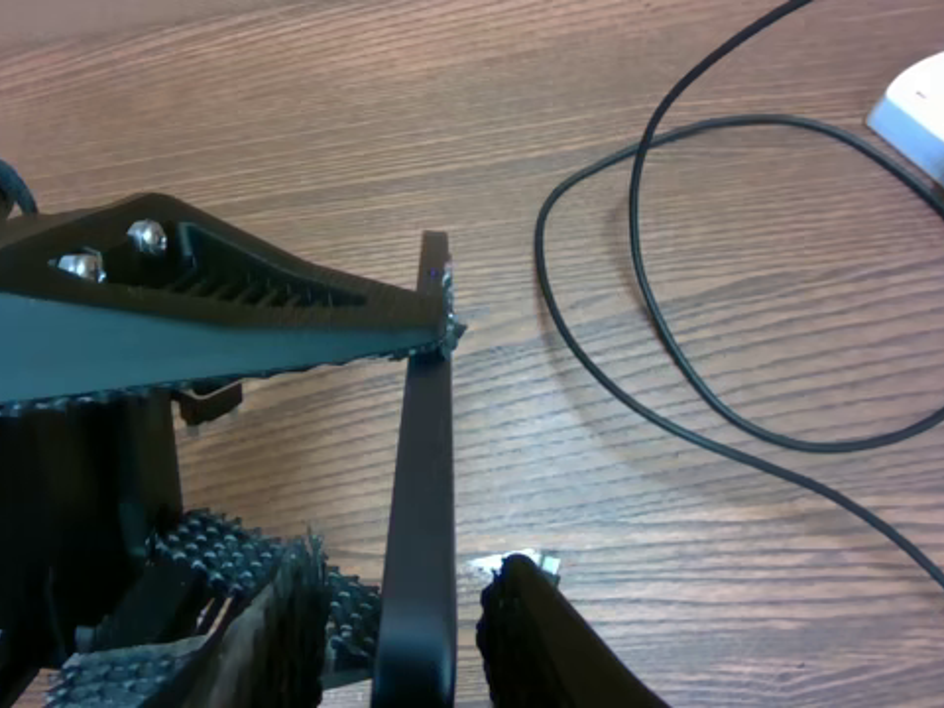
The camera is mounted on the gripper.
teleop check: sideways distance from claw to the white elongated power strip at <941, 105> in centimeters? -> 27.7 centimeters right.
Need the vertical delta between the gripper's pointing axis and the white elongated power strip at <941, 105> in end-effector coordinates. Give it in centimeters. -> 5.1 centimeters up.
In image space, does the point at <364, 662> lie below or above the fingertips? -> Below.
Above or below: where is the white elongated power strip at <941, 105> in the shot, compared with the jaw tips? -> Above.
